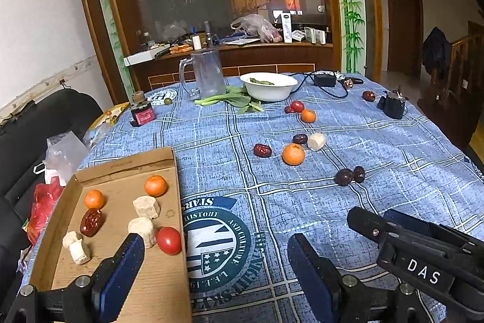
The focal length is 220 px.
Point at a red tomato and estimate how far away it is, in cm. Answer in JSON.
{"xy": [169, 240], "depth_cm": 23.1}
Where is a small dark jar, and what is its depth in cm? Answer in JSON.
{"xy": [142, 113], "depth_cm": 52.5}
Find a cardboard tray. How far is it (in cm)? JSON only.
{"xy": [160, 310], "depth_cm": 18.8}
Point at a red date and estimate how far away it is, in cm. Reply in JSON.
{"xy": [91, 222], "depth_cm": 26.8}
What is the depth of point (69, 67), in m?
1.19
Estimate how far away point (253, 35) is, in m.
0.98
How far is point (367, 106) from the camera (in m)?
0.46
